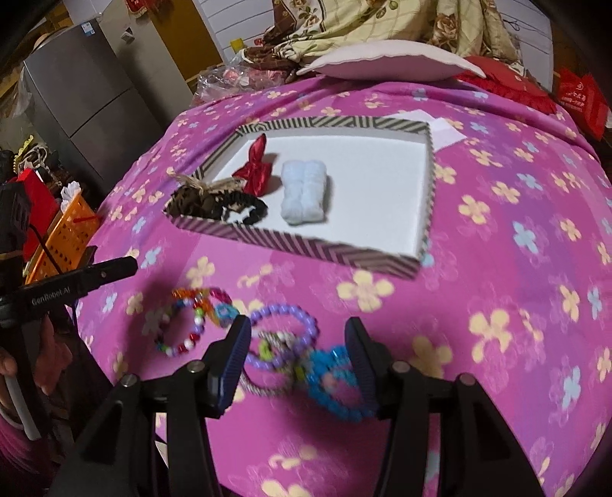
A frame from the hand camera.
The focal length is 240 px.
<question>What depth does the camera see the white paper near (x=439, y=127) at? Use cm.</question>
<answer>27.9 cm</answer>
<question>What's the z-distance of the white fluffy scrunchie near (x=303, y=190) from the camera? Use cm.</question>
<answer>22.8 cm</answer>
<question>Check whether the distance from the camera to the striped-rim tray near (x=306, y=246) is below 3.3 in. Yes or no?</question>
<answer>No</answer>
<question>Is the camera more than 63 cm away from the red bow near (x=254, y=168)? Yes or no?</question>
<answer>No</answer>
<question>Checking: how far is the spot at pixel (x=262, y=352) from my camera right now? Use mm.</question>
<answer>181 mm</answer>
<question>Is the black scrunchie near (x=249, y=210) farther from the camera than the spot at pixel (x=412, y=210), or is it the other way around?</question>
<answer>The black scrunchie near (x=249, y=210)</answer>
